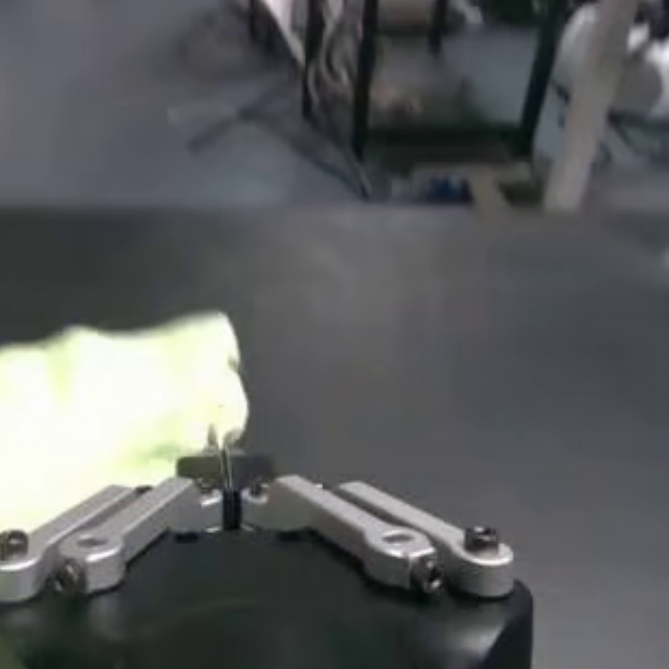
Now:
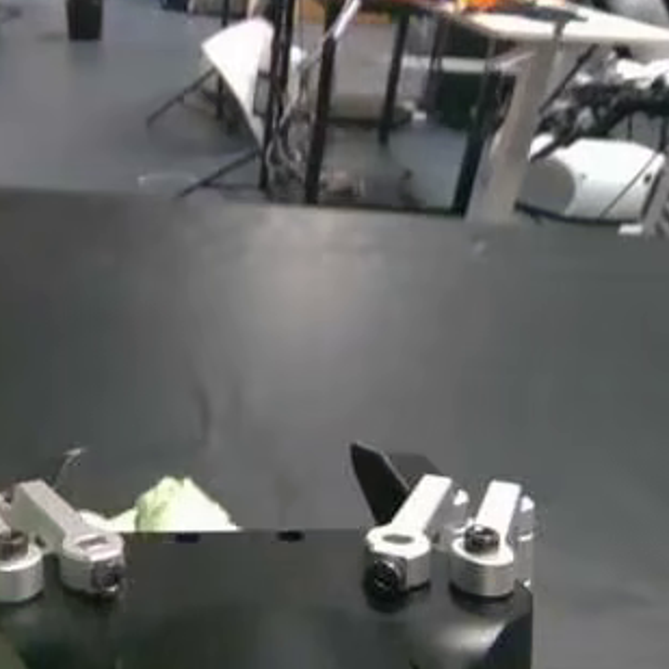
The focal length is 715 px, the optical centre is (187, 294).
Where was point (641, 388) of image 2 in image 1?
out of view
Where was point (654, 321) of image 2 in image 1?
out of view
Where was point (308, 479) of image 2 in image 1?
out of view
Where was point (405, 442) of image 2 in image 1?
out of view
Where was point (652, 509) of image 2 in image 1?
out of view
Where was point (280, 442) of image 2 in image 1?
out of view
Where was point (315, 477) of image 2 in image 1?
out of view
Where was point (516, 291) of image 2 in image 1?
out of view
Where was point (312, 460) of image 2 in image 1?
out of view
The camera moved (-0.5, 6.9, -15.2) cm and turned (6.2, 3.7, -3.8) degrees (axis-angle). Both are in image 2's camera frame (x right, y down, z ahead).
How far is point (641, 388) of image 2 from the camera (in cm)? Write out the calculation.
In image 1: out of view, so can't triangulate
Depth ~ 36.3 cm
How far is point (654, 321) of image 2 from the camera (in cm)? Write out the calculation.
In image 1: out of view, so can't triangulate
Depth ~ 42.0 cm
